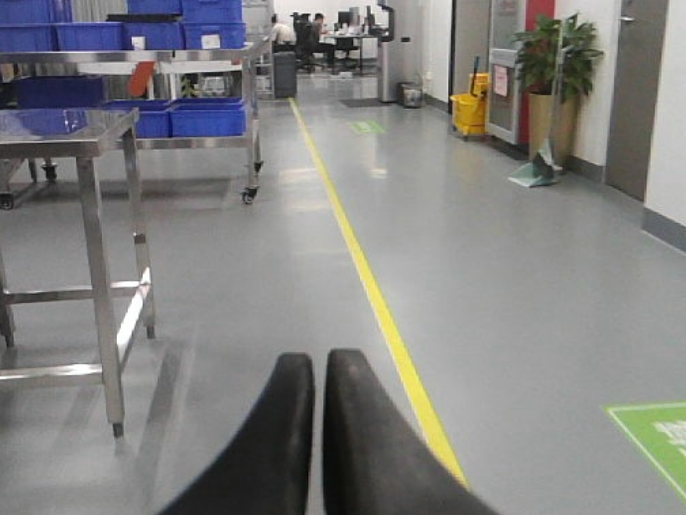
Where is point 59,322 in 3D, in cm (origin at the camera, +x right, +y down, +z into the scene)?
(-100.2, 23.0, 236.6)

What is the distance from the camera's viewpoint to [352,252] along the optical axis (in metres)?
3.059

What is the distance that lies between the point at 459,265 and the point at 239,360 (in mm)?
1176

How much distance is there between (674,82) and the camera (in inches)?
118.42

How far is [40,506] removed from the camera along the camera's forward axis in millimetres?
1496

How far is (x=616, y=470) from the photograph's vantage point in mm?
1611

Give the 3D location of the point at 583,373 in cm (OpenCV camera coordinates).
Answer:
(71.5, 34.2, 204.1)

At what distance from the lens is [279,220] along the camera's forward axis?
3.531 meters

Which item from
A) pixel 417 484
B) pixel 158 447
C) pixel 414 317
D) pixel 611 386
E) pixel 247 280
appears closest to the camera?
pixel 417 484

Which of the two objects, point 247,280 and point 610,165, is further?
point 610,165

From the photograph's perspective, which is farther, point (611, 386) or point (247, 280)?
point (247, 280)

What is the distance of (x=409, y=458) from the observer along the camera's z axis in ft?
0.275

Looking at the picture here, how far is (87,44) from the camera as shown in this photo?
3.662 meters

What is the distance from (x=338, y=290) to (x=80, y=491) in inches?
51.44

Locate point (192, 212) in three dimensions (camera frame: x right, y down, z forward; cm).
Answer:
(-83.0, -24.8, 367.5)

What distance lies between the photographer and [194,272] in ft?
9.261

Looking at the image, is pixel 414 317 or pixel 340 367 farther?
pixel 414 317

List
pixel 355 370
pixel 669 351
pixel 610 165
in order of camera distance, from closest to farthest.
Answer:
pixel 355 370
pixel 669 351
pixel 610 165

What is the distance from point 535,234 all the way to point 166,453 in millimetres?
2199

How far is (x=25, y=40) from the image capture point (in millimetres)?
3654

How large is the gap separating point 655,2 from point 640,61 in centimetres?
31.9

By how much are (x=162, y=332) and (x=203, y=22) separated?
7.002 ft

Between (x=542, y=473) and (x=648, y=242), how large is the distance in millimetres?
1917
